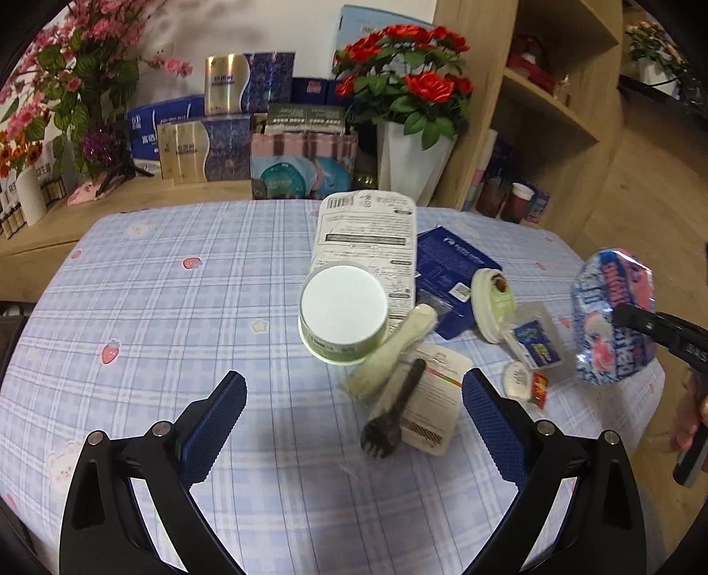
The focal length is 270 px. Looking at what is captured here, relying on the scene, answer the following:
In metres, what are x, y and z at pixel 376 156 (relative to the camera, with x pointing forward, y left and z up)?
(0.655, -0.064, 0.363)

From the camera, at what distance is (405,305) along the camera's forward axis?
274mm

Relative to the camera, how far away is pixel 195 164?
0.53 metres

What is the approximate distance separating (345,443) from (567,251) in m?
0.76

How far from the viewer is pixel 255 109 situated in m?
0.51

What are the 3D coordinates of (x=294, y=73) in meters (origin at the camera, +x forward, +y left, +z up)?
(0.570, 0.162, 0.625)

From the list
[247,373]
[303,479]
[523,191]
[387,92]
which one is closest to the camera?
[303,479]

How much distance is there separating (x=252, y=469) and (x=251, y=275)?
0.718 ft

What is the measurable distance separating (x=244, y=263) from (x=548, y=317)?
1.179 feet

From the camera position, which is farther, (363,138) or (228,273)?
(363,138)

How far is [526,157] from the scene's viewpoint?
725 mm

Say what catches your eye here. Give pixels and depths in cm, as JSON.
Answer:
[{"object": "tipped green paper cup", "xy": [343, 316], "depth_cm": 20.9}, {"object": "round lid", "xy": [491, 305], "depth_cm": 26.3}, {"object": "blue coffee box", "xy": [452, 266], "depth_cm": 32.2}, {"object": "black plastic fork", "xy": [383, 432], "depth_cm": 18.2}]

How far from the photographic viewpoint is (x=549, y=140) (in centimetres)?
60.5

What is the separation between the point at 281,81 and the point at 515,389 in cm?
71.4

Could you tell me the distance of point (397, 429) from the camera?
188 millimetres

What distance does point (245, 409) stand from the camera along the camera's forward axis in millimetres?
196

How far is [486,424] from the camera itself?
8.3 cm

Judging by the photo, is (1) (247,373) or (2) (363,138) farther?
(2) (363,138)
